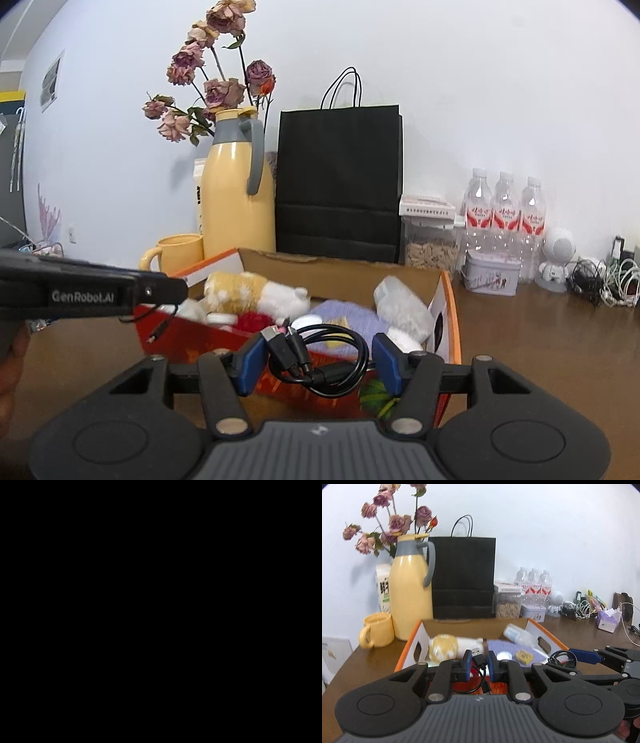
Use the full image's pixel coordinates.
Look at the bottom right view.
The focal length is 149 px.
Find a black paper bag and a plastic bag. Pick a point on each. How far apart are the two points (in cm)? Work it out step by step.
Black paper bag: pixel (463, 577), depth ≈ 52.9 cm
Plastic bag: pixel (520, 636), depth ≈ 36.2 cm
Difference across the image ≈ 25.3 cm
Depth difference = 52.9 - 36.2 = 16.7 cm
Distance = sqrt(difference across the image^2 + depth difference^2) = sqrt(25.3^2 + 16.7^2) = 30.3 cm
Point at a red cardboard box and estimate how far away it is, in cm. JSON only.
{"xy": [409, 651], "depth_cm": 25.8}
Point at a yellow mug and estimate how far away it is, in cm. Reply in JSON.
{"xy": [377, 630], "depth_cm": 34.6}
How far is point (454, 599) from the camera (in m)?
0.549
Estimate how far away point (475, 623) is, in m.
0.422
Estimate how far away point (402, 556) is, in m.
0.350
